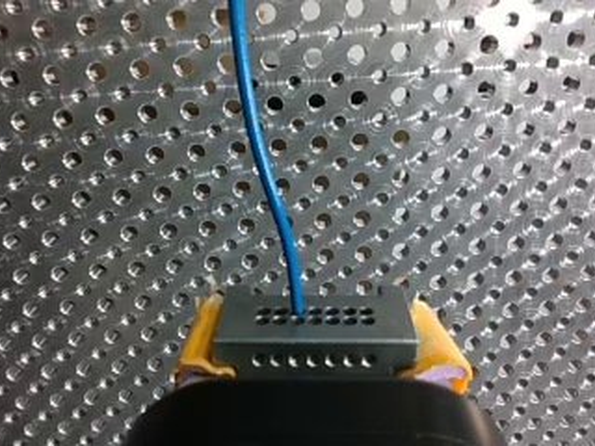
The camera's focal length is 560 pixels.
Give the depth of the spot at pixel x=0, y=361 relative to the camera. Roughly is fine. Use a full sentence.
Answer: Seen from the camera, the spot at pixel x=0, y=361 lies at a depth of 32 cm.
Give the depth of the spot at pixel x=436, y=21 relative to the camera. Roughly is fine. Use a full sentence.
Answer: Seen from the camera, the spot at pixel x=436, y=21 lies at a depth of 26 cm.
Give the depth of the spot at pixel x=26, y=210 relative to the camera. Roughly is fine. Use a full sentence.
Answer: Seen from the camera, the spot at pixel x=26, y=210 lies at a depth of 29 cm.
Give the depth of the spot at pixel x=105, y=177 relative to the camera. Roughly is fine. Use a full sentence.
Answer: Seen from the camera, the spot at pixel x=105, y=177 lies at a depth of 28 cm.
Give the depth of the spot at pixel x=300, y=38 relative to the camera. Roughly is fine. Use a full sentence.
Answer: Seen from the camera, the spot at pixel x=300, y=38 lies at a depth of 26 cm.
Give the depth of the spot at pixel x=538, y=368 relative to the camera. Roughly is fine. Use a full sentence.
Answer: Seen from the camera, the spot at pixel x=538, y=368 lies at a depth of 32 cm.
